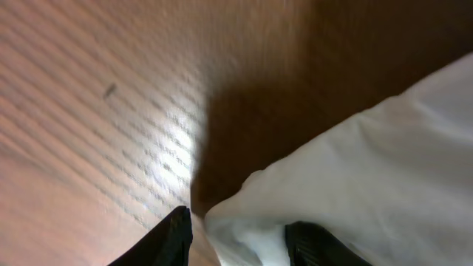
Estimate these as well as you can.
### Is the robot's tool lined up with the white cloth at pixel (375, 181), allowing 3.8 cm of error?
No

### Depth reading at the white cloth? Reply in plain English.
It's 8.9 cm away.

